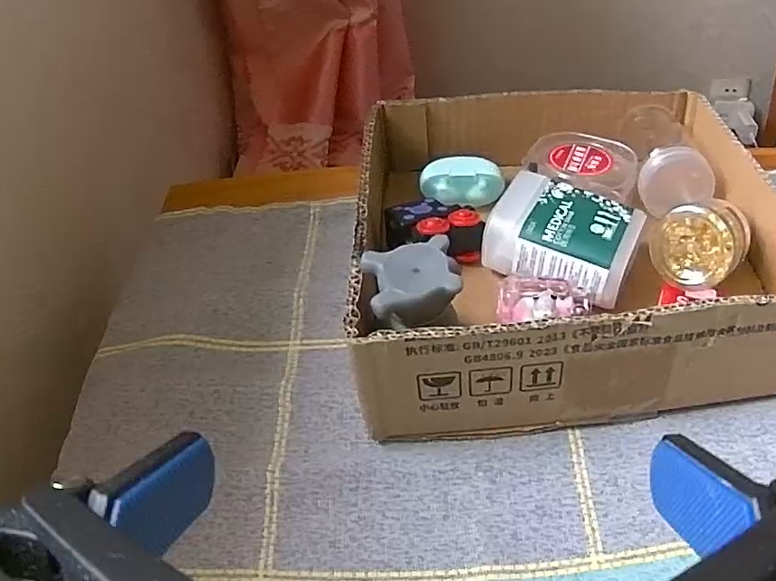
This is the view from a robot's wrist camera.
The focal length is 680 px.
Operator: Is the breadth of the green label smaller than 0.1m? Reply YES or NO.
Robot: YES
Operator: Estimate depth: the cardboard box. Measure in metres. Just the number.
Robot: 0.313
